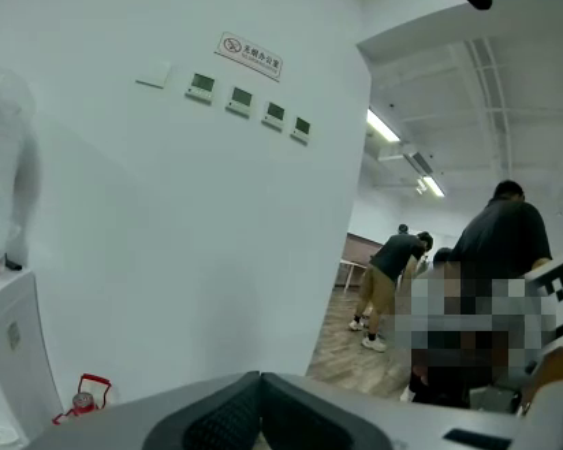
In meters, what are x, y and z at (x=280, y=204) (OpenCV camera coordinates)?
(-0.002, -0.083, 0.839)

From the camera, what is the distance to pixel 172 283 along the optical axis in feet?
2.004

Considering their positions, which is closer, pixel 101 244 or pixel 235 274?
pixel 101 244

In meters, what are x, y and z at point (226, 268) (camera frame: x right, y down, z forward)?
(-0.201, 0.156, 0.719)

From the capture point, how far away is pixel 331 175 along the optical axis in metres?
0.992

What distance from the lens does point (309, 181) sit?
91.5 cm

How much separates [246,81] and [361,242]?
17.389 feet

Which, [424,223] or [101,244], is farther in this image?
[424,223]

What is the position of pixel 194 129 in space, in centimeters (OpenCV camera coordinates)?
(-27.1, -32.1, 63.2)

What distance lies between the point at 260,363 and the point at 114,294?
0.719 meters

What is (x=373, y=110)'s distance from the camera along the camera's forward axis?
315.0cm

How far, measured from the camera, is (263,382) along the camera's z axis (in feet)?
0.282

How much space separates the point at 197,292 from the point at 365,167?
563.1 cm

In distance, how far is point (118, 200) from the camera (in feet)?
1.675

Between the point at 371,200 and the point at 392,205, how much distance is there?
3.552 feet

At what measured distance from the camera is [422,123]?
3985 millimetres

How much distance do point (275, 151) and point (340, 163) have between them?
38.0 centimetres

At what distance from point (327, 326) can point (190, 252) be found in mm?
2513

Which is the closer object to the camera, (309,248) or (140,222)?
(140,222)

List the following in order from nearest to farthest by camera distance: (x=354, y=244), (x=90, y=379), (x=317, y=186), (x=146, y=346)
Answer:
(x=90, y=379) → (x=146, y=346) → (x=317, y=186) → (x=354, y=244)

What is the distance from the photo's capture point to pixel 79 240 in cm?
44.4

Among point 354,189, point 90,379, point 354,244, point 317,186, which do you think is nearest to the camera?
point 90,379

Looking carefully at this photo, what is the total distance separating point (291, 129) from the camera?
845mm
